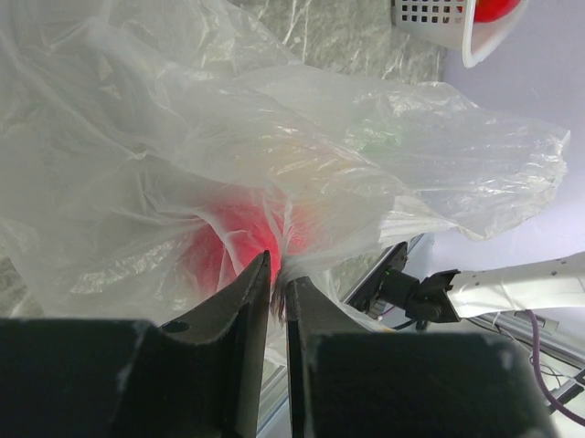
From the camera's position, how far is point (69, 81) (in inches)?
7.84

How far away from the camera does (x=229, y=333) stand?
0.079m

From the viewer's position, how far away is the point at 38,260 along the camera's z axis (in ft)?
0.691

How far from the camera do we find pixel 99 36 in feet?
0.666

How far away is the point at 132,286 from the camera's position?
0.249m

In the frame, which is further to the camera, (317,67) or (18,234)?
(317,67)

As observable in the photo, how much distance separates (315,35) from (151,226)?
23.9 cm

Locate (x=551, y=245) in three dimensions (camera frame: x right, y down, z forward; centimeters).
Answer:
(53.2, 4.8, 72.3)

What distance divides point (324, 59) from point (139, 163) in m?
0.225

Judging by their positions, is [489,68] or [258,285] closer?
[258,285]

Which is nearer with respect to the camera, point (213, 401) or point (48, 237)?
point (213, 401)

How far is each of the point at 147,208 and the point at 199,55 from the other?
116mm

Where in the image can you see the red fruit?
(233, 242)

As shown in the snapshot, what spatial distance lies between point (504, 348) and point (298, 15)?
0.346 meters

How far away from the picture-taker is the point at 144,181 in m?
0.242

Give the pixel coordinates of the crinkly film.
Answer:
(302, 137)

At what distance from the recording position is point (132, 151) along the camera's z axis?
234mm

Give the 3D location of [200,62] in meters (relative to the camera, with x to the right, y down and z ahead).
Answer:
(-0.066, -0.115, 0.257)

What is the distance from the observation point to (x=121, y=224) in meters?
0.240
